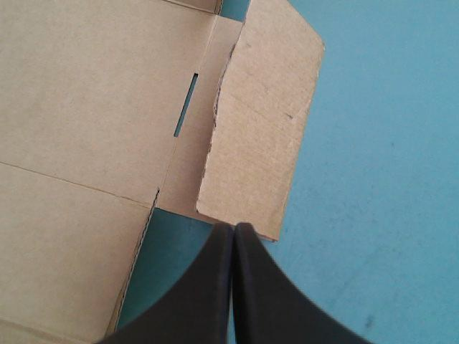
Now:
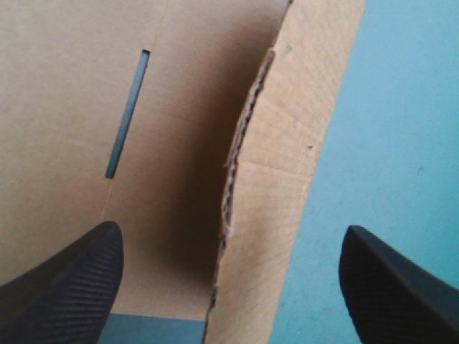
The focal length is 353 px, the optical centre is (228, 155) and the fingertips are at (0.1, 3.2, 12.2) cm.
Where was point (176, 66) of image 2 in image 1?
[211, 79]
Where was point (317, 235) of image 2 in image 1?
[310, 185]
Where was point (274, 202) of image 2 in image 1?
[256, 130]
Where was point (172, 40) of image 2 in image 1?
[209, 67]
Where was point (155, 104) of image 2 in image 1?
[199, 99]
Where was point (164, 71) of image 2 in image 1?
[205, 82]
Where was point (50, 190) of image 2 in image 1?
[147, 141]
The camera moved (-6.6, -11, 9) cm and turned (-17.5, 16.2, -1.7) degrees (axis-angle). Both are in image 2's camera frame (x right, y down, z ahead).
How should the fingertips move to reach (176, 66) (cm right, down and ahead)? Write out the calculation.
Same point in image 1: (211, 79)
Lens distortion: small
Corrected for the turn = (211, 79) rotated by (17.5, -16.2, 1.7) degrees = (101, -58)
Parallax in y = -58 - 66 = -124 px
Pixels from centre = -58 - 155 = -213 px
Depth = (focal length * move down - pixels from centre * move ahead) / parallax = (353 * (-11) - (-213) * 9) / (-124) = (-3883 - (-1917)) / (-124) = -1966 / (-124) = 15.9 cm
Right of the camera = (x - centre x) * depth / focal length = (176 - 228) * 15.9 / 353 = -2.3 cm
Down from the camera = (y - centre y) * depth / focal length = (66 - 155) * 15.9 / 353 = -4.0 cm
Offset = (right, down, depth) - fingertips = (-2.3, -4.0, 15.9) - (0.1, 3.2, 12.2) = (-2.4, -7.2, 3.7) cm
Would closing now pinch that exact spot? no
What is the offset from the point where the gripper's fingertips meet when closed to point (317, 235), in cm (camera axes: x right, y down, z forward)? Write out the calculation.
Same point in image 1: (310, 185)
Lens distortion: small
Corrected for the turn = (310, 185) rotated by (17.5, -16.2, 1.7) degrees = (209, 77)
Parallax in y = 77 - 235 = -158 px
Pixels from centre = 77 - 155 = -78 px
Depth = (focal length * move down - pixels from centre * move ahead) / parallax = (353 * (-11) - (-78) * 9) / (-158) = (-3883 - (-702)) / (-158) = -3181 / (-158) = 20.1 cm
Right of the camera = (x - centre x) * depth / focal length = (317 - 228) * 20.1 / 353 = 5.1 cm
Down from the camera = (y - centre y) * depth / focal length = (235 - 155) * 20.1 / 353 = 4.6 cm
Offset = (right, down, depth) - fingertips = (5.1, 4.6, 20.1) - (0.1, 3.2, 12.2) = (5.0, 1.4, 7.9) cm
Would closing now pinch that exact spot? no
